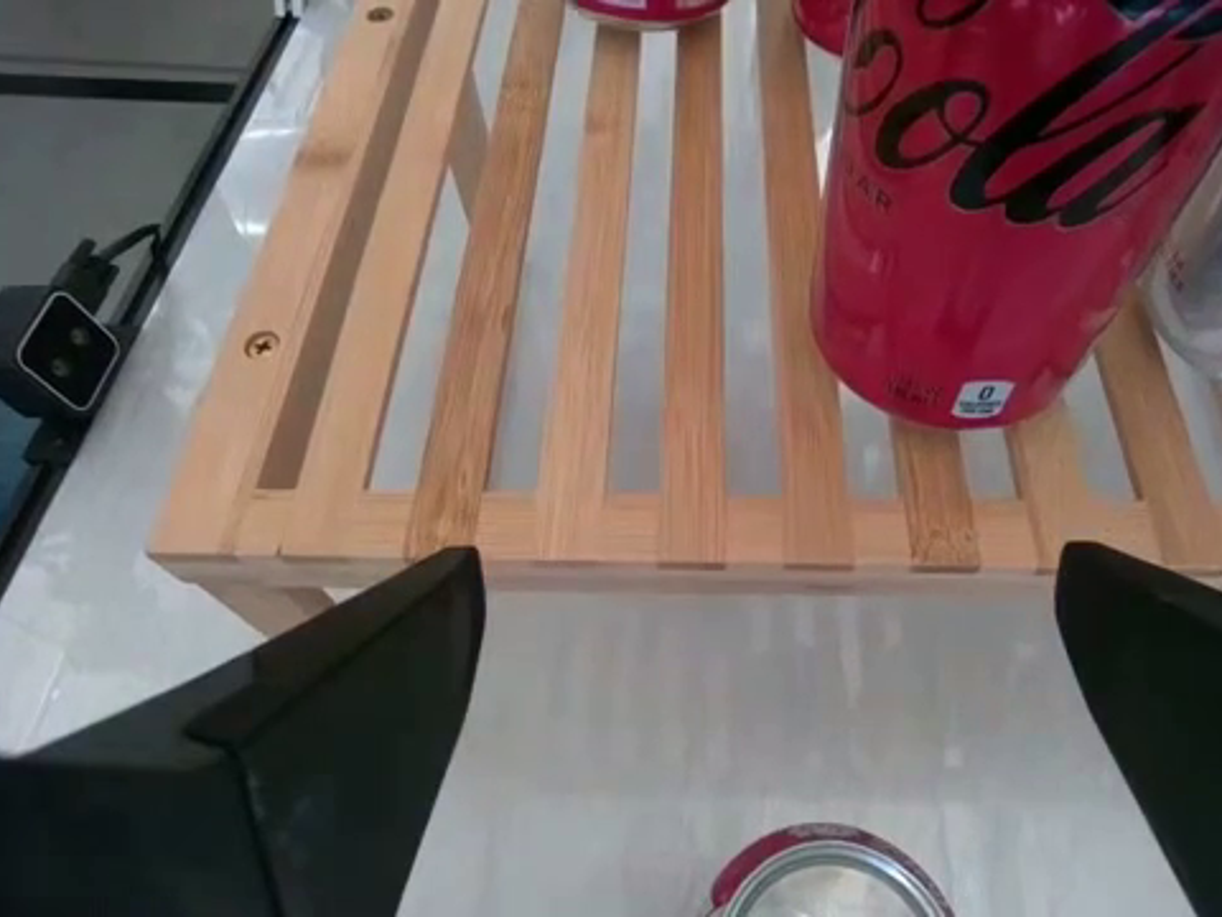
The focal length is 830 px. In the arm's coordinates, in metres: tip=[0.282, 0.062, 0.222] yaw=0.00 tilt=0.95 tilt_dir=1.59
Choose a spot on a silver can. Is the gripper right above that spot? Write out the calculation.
Silver can: pixel (815, 869)
Going straight down, the gripper lands at: (743, 857)
Offset right in the picture ≈ 0.014 m
Offset up in the picture ≈ -0.019 m
Picture right, in the arm's axes = (cos(yaw), sin(yaw)) = (cos(0.00), sin(0.00)) = (1.000, 0.000)
Picture up, in the arm's axes = (-sin(yaw), cos(yaw)) = (0.000, 1.000)
Move = offset right · picture right + offset up · picture up = 0.014 · (1.000, 0.000) + (-0.019) · (0.000, 1.000) = (0.014, -0.019) m
Goal = tip + move = (0.282, 0.062) + (0.014, -0.019) = (0.296, 0.043) m
Length of the move = √(0.014² + (-0.019)²) = 0.024 m
Lined up (within 0.02 m)? 0.024 ≥ 0.02, so no
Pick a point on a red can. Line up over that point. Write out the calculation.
Red can: pixel (1037, 115)
Going straight down, the gripper lands at: (743, 857)
Offset right in the picture ≈ 0.038 m
Offset up in the picture ≈ 0.059 m
Picture right, in the arm's axes = (cos(yaw), sin(yaw)) = (cos(0.00), sin(0.00)) = (1.000, 0.000)
Picture up, in the arm's axes = (-sin(yaw), cos(yaw)) = (0.000, 1.000)
Move = offset right · picture right + offset up · picture up = 0.038 · (1.000, 0.000) + 0.059 · (0.000, 1.000) = (0.038, 0.059) m
Goal = tip + move = (0.282, 0.062) + (0.038, 0.059) = (0.320, 0.121) m
Length of the move = √(0.038² + 0.059²) = 0.070 m
Lined up to begin with (within 0.02 m)? 0.070 ≥ 0.02, so no
